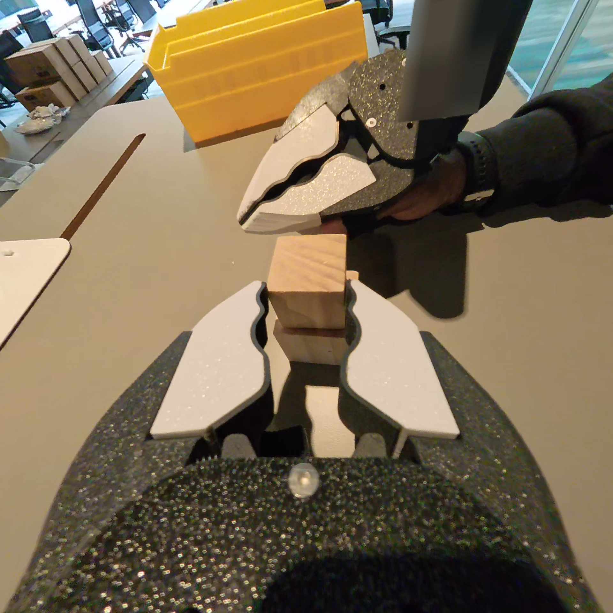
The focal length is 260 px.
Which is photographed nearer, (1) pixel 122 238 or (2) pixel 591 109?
(2) pixel 591 109

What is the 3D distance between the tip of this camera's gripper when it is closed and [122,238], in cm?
28.8

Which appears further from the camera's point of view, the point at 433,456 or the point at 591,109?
the point at 591,109

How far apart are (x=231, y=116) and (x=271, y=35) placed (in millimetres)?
110

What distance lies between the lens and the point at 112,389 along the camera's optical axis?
21.0 cm

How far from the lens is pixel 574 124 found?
0.20 meters

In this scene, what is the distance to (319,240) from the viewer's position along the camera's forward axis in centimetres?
14.0

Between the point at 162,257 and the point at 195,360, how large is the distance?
0.811 ft

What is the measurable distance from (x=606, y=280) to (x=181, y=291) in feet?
1.17

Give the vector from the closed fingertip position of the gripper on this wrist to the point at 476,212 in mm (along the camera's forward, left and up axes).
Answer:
(101, -162, 80)

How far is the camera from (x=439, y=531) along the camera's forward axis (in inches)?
1.73

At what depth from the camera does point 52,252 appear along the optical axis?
31.2cm

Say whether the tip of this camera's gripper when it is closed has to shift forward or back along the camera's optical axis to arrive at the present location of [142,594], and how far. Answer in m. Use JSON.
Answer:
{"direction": "back", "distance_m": 0.107}

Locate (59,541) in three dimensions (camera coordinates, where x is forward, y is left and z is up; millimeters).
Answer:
(45, 43, -41)

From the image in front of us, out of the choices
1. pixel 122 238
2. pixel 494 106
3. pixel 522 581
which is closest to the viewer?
pixel 522 581

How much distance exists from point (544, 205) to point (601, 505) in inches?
9.13

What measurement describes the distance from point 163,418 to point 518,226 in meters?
0.30

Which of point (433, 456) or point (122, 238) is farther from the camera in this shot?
point (122, 238)

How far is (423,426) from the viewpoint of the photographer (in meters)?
0.06

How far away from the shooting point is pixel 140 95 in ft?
6.96

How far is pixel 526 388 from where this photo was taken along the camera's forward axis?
167 mm

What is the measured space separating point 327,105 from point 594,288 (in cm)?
23.6

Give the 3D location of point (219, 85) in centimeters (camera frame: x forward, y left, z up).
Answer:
(35.1, 11.9, 30.2)

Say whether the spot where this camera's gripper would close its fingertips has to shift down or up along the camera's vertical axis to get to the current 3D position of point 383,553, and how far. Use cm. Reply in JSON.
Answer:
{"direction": "down", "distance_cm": 5.0}

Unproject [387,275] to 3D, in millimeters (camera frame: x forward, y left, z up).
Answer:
(228, -72, 27)

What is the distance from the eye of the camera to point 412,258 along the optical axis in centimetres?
23.3

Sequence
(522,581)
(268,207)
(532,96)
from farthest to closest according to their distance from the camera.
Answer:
1. (532,96)
2. (268,207)
3. (522,581)
